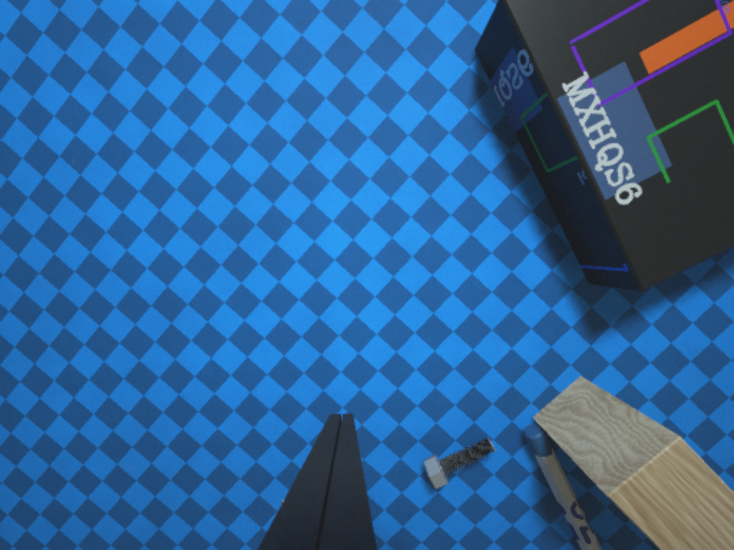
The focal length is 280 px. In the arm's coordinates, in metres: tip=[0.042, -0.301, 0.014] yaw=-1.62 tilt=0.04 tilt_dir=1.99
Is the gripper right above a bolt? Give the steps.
Bolt: at (455, 461)
Spot straight below the gripper: (351, 375)
Gap right in the image ≈ 0.053 m
Gap up in the image ≈ -0.041 m
Image right, in the arm's axes = (cos(yaw), sin(yaw)) = (cos(-1.62), sin(-1.62)) = (-0.049, -0.999)
Image up, in the arm's axes = (-sin(yaw), cos(yaw)) = (0.999, -0.049)
Move = gap right × image right + gap up × image up = 0.053 × (-0.049, -0.999) + (-0.041) × (0.999, -0.049) = (-0.044, -0.051) m
Goal = tip + move = (0.042, -0.301) + (-0.044, -0.051) = (-0.002, -0.352) m
Distance to move = √((-0.044)² + (-0.051)²) = 0.067 m
Lined up (within 0.02 m)? 0.067 ≥ 0.02, so no
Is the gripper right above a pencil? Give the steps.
Pencil: at (561, 487)
Spot straight below the gripper: (351, 375)
Gap right in the image ≈ 0.107 m
Gap up in the image ≈ -0.055 m
Image right, in the arm's axes = (cos(yaw), sin(yaw)) = (cos(-1.62), sin(-1.62)) = (-0.049, -0.999)
Image up, in the arm's axes = (-sin(yaw), cos(yaw)) = (0.999, -0.049)
Move = gap right × image right + gap up × image up = 0.107 × (-0.049, -0.999) + (-0.055) × (0.999, -0.049) = (-0.060, -0.104) m
Goal = tip + move = (0.042, -0.301) + (-0.060, -0.104) = (-0.018, -0.405) m
Distance to move = √((-0.060)² + (-0.104)²) = 0.120 m
Lined up (within 0.02 m)? 0.120 ≥ 0.02, so no
